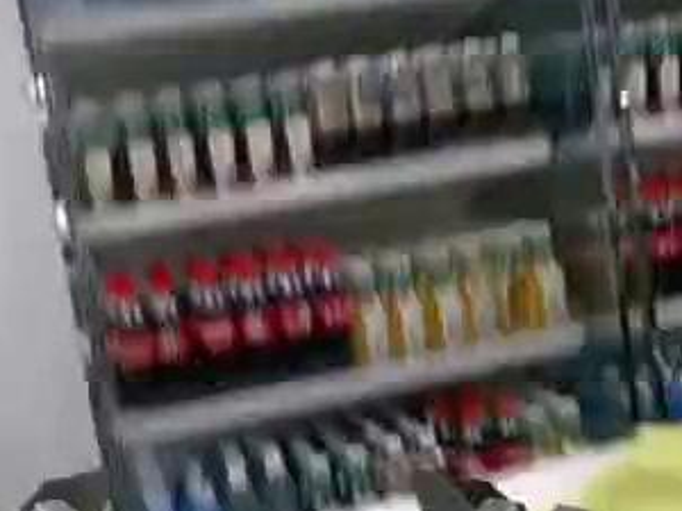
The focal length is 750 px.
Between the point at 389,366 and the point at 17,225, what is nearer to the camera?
the point at 389,366

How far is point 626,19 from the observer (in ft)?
5.797

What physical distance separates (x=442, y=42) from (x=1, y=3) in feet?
3.332

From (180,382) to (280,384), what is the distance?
17.7cm

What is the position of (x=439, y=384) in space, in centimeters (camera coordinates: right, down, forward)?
(19.4, 26.6, 156.7)

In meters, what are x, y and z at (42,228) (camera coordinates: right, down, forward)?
(-0.710, -0.066, 1.701)

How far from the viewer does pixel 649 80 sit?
1598 mm

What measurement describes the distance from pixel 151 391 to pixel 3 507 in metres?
0.734

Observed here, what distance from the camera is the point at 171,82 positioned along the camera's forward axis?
1549mm

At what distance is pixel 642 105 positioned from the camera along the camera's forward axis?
159.5 centimetres

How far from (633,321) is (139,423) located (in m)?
0.891

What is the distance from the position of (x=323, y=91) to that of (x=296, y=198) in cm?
20.5

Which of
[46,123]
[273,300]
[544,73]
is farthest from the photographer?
[544,73]

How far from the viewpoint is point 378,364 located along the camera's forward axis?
4.539 feet

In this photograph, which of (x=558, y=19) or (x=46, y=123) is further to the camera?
(x=558, y=19)

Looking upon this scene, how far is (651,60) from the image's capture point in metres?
1.588

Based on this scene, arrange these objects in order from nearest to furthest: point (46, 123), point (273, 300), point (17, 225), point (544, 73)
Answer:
1. point (46, 123)
2. point (273, 300)
3. point (544, 73)
4. point (17, 225)

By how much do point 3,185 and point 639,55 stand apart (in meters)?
1.380

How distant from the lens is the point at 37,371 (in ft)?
5.578

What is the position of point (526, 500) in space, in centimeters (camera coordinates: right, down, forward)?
(13.7, 18.6, 58.4)

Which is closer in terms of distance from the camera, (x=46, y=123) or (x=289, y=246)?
(x=46, y=123)

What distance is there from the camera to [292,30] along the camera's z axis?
1.467 metres

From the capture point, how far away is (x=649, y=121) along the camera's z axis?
1538mm
